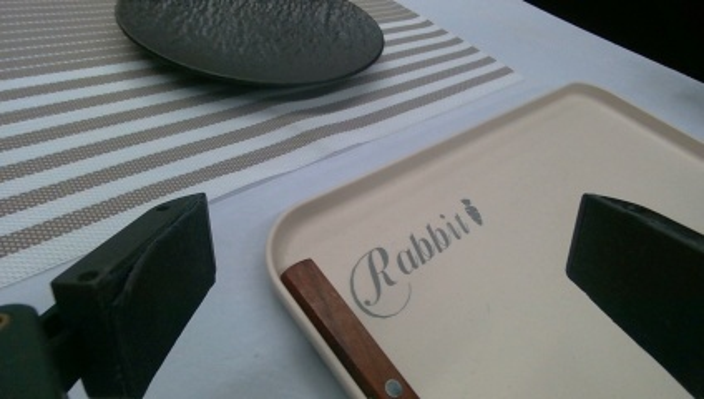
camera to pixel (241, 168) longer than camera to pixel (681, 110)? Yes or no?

No

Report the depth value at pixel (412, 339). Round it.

Around 0.15 m.

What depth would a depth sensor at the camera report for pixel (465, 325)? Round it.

Its depth is about 0.16 m.

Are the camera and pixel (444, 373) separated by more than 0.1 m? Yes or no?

Yes

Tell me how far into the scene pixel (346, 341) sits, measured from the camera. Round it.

Looks like 0.14 m.

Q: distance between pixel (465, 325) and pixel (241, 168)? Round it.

roughly 0.14 m

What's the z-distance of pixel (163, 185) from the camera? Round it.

Maybe 0.19 m.

